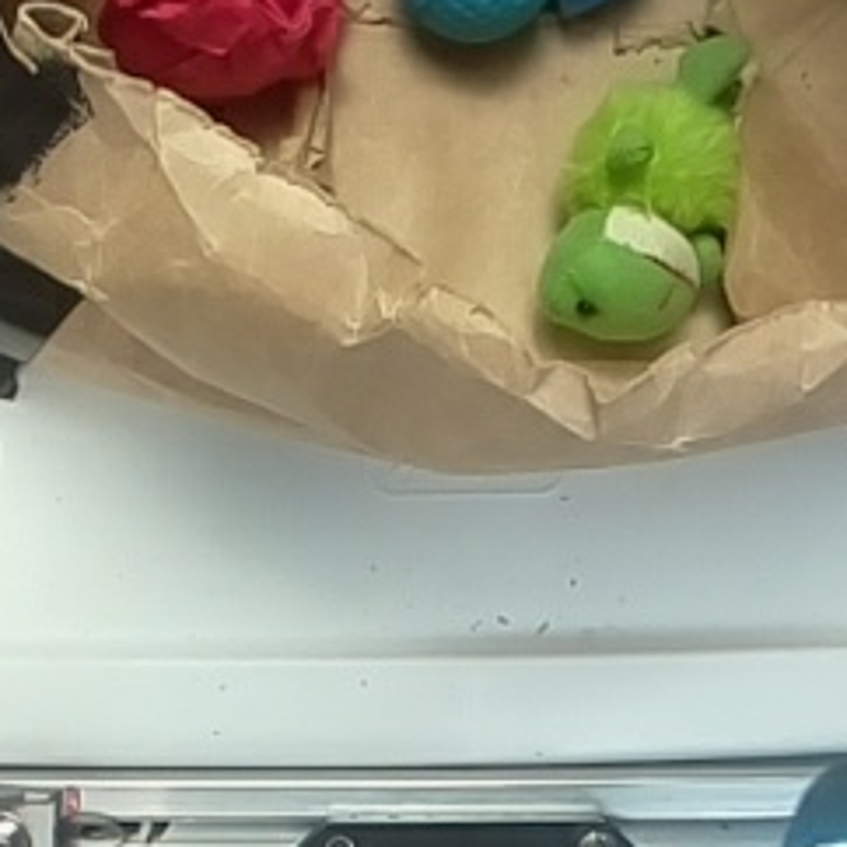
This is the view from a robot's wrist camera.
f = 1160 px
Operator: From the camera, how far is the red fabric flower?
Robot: 24.1cm.
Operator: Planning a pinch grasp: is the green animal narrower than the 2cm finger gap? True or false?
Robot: False.
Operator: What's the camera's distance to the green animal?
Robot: 25.8cm.
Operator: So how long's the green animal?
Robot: 5.9cm.
